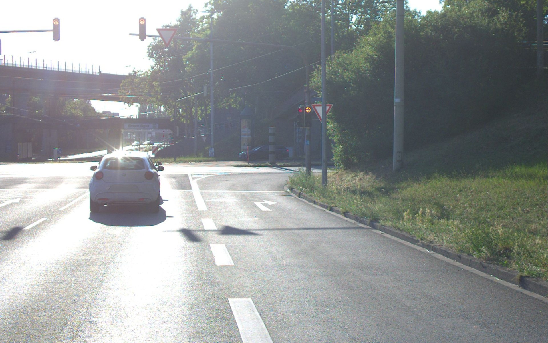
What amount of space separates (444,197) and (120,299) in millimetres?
16048

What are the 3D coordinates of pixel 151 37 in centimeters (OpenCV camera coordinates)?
(-459, -496, 3727)

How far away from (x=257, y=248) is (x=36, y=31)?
23.5 metres

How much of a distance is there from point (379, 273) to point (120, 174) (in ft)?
40.3

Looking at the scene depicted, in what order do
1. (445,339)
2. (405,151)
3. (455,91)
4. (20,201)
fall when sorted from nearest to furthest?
(445,339)
(20,201)
(405,151)
(455,91)

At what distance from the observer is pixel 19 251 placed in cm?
1465

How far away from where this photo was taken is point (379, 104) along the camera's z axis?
39.1m

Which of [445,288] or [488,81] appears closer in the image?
[445,288]

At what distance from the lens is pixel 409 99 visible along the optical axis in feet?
110

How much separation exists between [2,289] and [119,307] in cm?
167

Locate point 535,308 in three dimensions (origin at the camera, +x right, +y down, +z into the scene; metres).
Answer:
(2.71, 1.43, 10.07)

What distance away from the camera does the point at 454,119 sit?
122ft

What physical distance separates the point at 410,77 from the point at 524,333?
83.6 feet

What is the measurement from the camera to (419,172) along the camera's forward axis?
1250 inches

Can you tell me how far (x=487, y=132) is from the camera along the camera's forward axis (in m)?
35.8

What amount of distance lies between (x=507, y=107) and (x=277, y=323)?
31.1 metres

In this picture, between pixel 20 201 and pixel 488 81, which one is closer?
pixel 20 201

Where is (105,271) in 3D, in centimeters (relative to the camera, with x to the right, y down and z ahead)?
(-213, 131, 1248)

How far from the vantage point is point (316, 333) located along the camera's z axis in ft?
28.1

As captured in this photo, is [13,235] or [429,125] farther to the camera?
[429,125]

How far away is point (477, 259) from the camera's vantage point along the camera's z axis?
13726mm

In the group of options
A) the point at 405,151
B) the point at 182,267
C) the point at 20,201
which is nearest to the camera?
the point at 182,267

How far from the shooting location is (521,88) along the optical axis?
42.8 m
